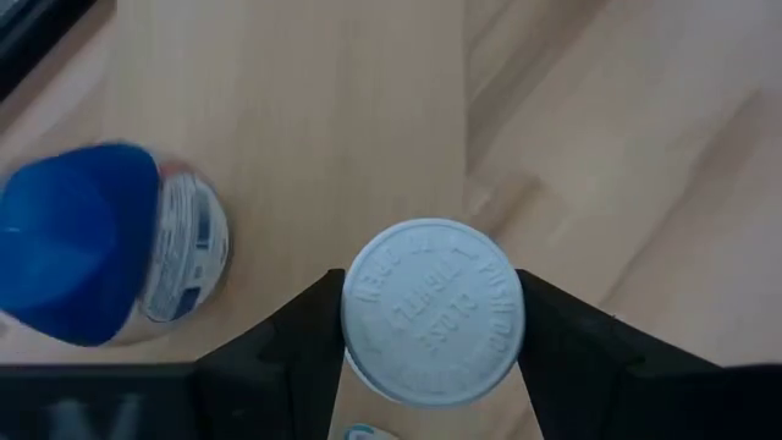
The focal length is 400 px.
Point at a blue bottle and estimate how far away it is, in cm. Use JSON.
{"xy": [86, 246], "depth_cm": 11.5}
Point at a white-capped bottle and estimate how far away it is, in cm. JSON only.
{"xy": [434, 309], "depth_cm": 9.0}
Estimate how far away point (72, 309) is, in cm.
11.6
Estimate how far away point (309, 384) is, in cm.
7.0
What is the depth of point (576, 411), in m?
0.07
